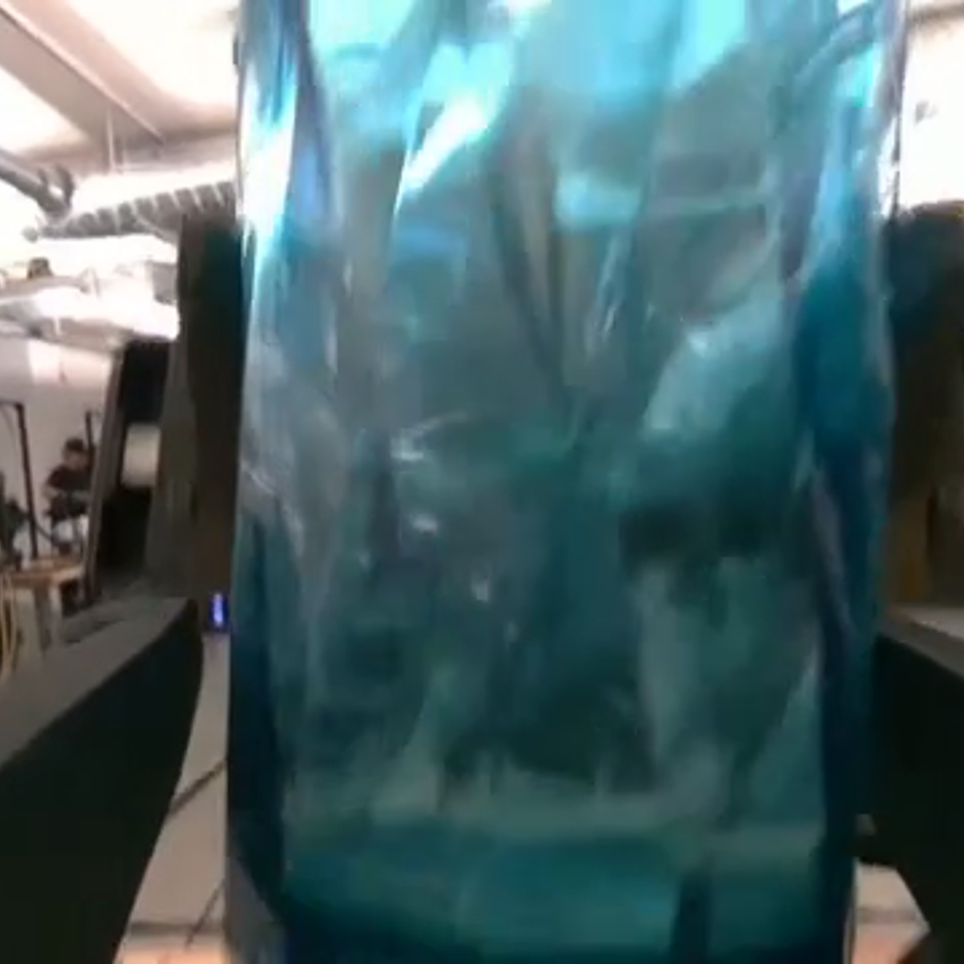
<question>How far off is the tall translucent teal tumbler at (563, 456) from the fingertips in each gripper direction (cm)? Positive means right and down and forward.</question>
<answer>[0.2, -3.1, -2.2]</answer>
